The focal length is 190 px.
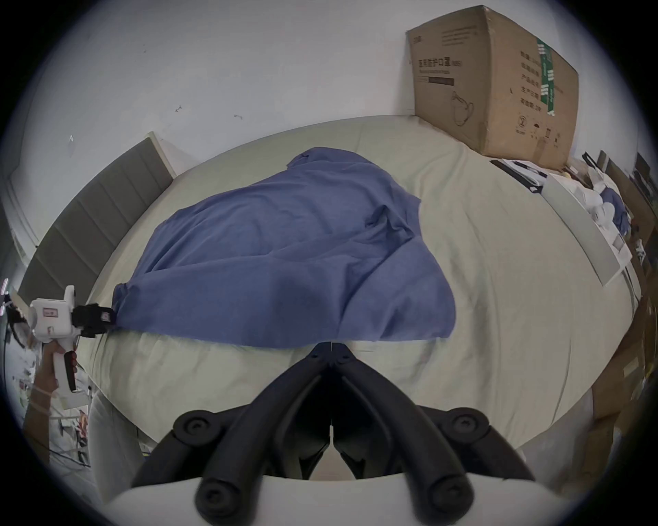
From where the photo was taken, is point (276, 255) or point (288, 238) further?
point (288, 238)

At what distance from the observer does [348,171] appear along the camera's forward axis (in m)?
0.36

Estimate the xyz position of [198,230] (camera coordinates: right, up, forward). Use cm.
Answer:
(-27.0, 6.8, 34.3)

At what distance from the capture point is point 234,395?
156 millimetres

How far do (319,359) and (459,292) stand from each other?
177 millimetres

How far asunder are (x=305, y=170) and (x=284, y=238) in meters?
0.20

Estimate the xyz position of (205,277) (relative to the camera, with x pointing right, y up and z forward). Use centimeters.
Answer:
(-17.4, -1.9, 24.0)

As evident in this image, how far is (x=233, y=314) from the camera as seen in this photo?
0.21 metres

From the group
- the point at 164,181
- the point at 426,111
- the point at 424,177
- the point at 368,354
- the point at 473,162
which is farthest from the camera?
the point at 164,181

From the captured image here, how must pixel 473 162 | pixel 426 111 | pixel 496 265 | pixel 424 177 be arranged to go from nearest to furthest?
pixel 496 265 → pixel 424 177 → pixel 473 162 → pixel 426 111

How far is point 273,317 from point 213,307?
9.1 cm

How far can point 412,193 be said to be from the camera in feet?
0.99

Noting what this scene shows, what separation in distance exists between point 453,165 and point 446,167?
0.113 feet

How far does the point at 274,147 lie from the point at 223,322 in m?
0.69

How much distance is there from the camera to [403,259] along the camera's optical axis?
201 mm

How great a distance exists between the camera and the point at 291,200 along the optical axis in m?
0.33

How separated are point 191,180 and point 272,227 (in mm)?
744

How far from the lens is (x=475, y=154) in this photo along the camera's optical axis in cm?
39.5

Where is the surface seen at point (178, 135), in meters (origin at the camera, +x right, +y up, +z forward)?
(-0.901, 0.772, 0.769)

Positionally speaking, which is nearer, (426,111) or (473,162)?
(473,162)

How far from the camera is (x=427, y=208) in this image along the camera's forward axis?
0.897ft

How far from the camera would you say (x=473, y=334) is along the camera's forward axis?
0.499ft

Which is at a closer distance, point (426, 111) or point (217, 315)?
point (217, 315)
